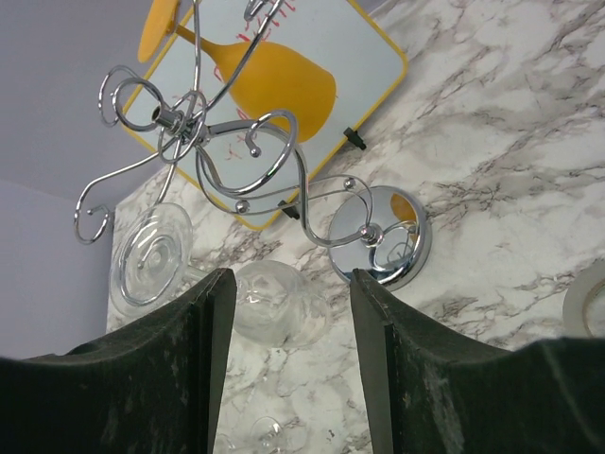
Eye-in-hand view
<question>What depth does the camera see the point at <527, 200> at?
A) 48.4 in
B) 9.4 in
C) 28.0 in
D) 16.2 in</question>
<answer>D)</answer>
<question>From where the camera sits, does the point at <507, 288> lie nearer than the point at <215, 421>?
A) No
B) Yes</question>
<answer>A)</answer>
<question>Depth estimate for the point at <12, 211>, please.
A) 67.3 in
B) 33.8 in</question>
<answer>B)</answer>
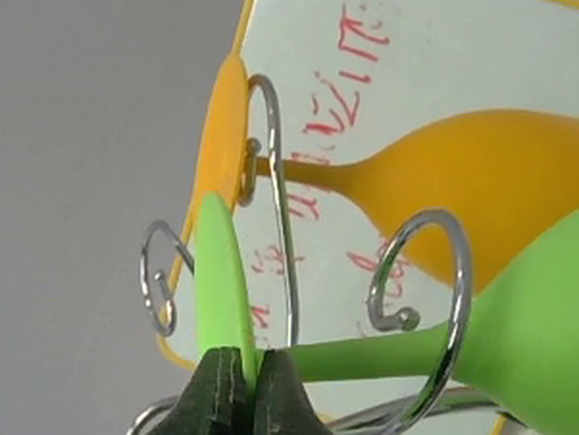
<question>What depth does the camera see the point at <320, 79> at?
A) 21.7 in
B) 46.2 in
C) 209.5 in
D) 98.3 in</question>
<answer>A)</answer>
<question>From where the camera sits, does the point at <277, 58> lie nearer than the point at <433, 131>?
A) Yes
B) No</question>
<answer>B)</answer>
<question>Depth estimate for the point at <539, 54>, please.
A) 35.2 in
B) 20.2 in
C) 61.4 in
D) 11.6 in</question>
<answer>B)</answer>
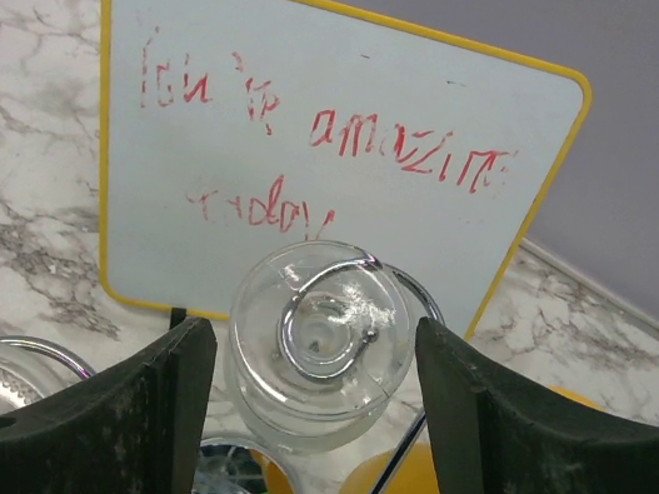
<question>What depth does the camera see the point at <258, 60> at?
A) 5.3 in
B) 8.5 in
C) 13.4 in</question>
<answer>C)</answer>
<question>From where the camera sits, does the point at <443, 34> lie nearer than the point at <453, 186>?
A) Yes
B) No</question>
<answer>A)</answer>
<question>Depth estimate for the point at <470, 190>, please.
A) 26.7 in
B) 15.8 in
C) 9.3 in</question>
<answer>B)</answer>
